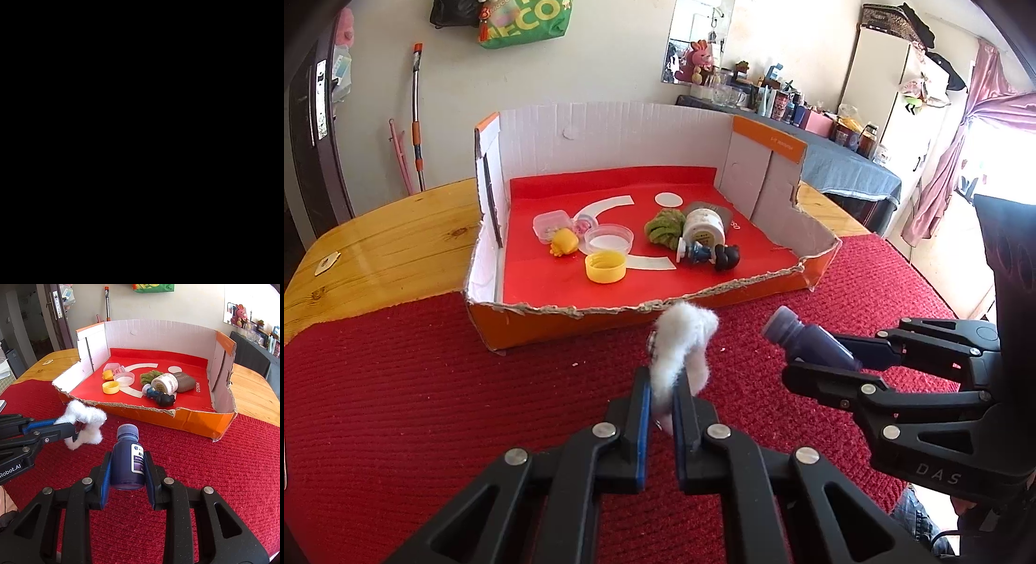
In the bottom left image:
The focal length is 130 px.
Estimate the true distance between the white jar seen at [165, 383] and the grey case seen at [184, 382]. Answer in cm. 5.1 cm
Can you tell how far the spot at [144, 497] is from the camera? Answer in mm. 126 mm
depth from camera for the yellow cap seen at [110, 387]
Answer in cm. 22.9 cm
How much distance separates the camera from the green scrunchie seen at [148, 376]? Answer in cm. 21.8 cm
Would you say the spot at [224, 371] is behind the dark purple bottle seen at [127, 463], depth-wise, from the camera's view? yep
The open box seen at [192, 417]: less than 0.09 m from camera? nope
